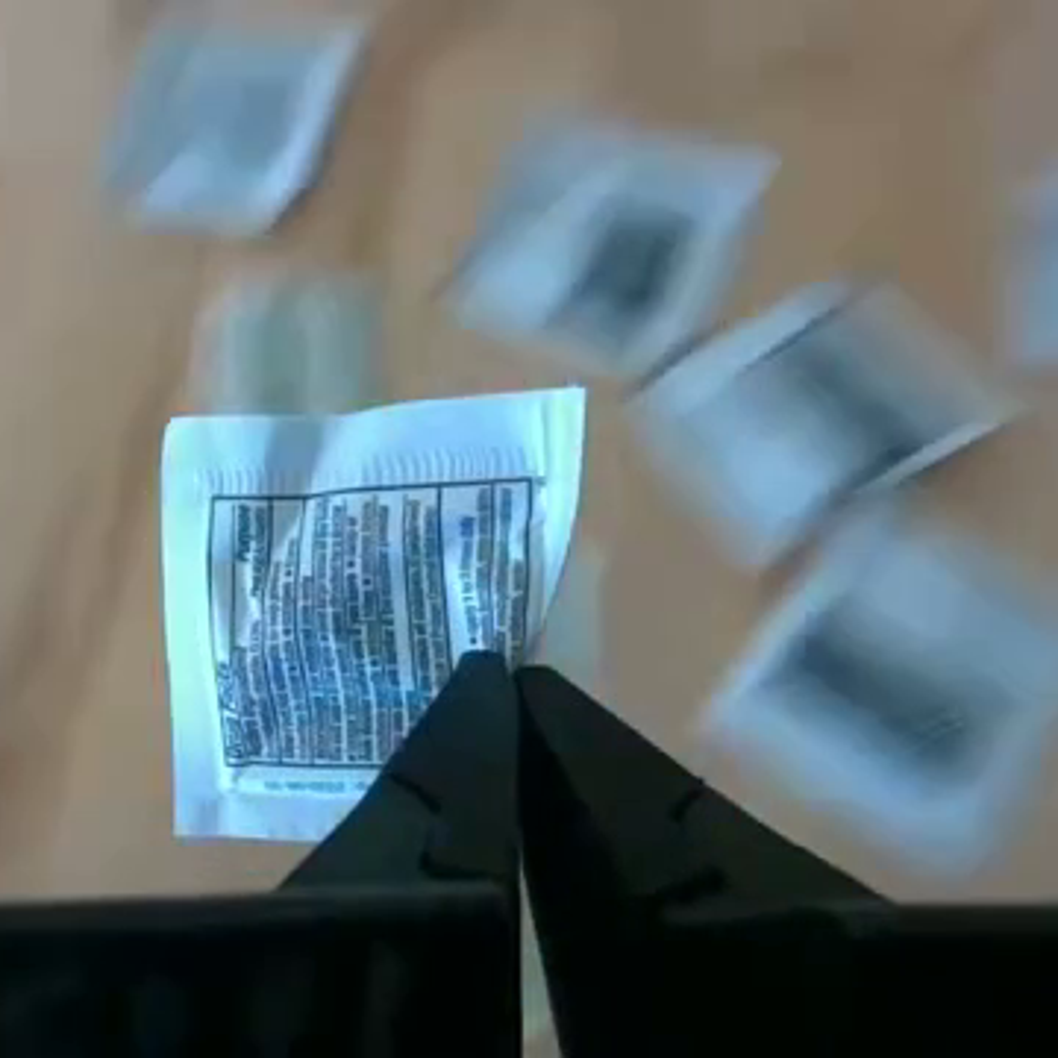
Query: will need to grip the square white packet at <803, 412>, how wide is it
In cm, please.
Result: 4.4 centimeters
